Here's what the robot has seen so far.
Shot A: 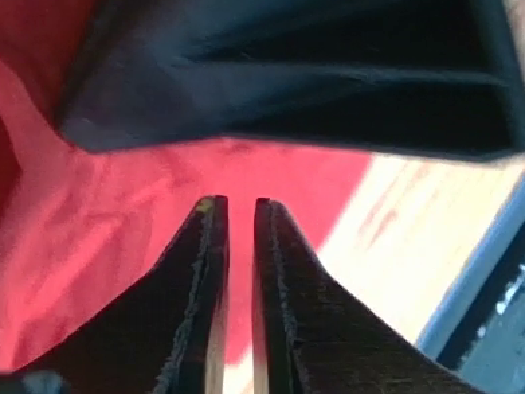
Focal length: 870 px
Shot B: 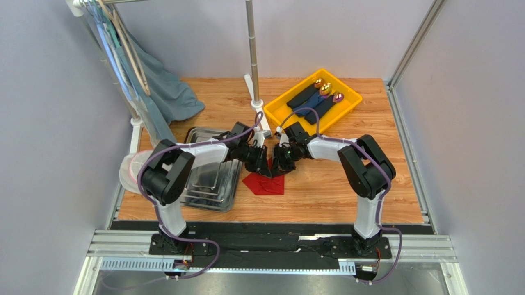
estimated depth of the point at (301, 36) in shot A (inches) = 4.9
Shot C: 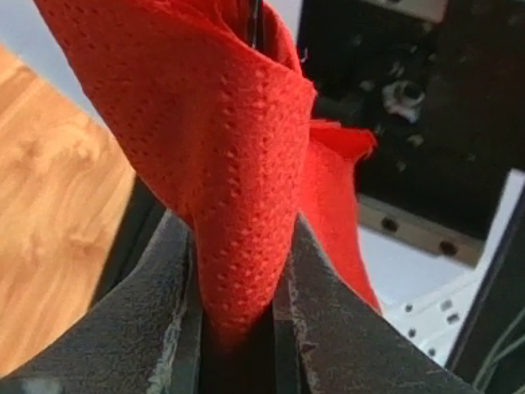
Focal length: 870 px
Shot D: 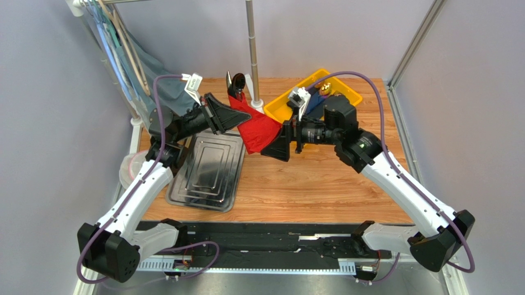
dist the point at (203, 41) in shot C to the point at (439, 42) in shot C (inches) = 5.8
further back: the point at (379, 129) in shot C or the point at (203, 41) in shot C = point at (379, 129) in shot C
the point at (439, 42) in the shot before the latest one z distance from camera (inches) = 9.5
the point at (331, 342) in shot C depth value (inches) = 3.5
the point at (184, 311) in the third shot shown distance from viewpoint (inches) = 4.0
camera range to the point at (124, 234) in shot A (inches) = 7.0
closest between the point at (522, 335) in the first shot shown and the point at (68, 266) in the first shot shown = point at (68, 266) in the first shot shown
